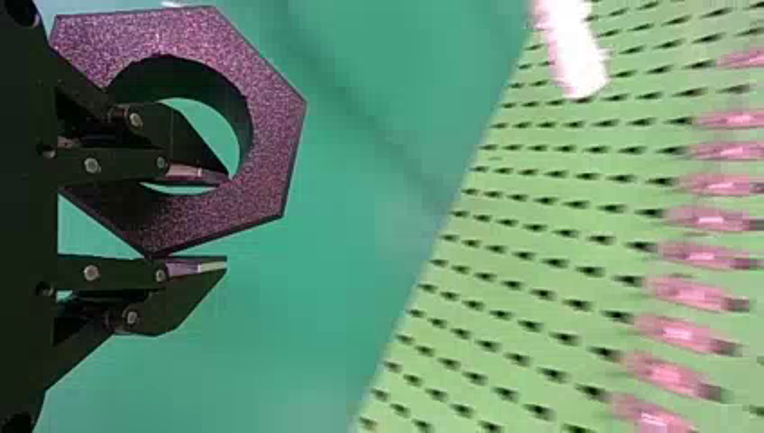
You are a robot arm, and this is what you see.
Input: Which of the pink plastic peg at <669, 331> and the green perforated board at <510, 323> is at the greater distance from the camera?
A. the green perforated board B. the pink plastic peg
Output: A. the green perforated board
